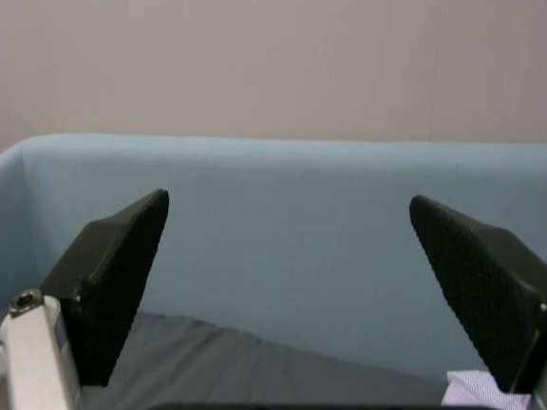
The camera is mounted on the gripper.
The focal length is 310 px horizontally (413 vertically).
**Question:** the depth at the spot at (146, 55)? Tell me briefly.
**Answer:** Looks like 478 mm.

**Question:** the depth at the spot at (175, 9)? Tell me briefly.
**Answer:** Looks like 453 mm.

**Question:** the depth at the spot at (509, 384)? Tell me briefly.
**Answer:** Looks like 81 mm.

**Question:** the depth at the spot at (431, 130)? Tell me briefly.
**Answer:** Looks like 391 mm.

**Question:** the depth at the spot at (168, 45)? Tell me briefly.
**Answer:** Looks like 465 mm.

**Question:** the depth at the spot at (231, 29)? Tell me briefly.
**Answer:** Looks like 435 mm.

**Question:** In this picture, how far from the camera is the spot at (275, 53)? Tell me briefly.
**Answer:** 423 mm from the camera.

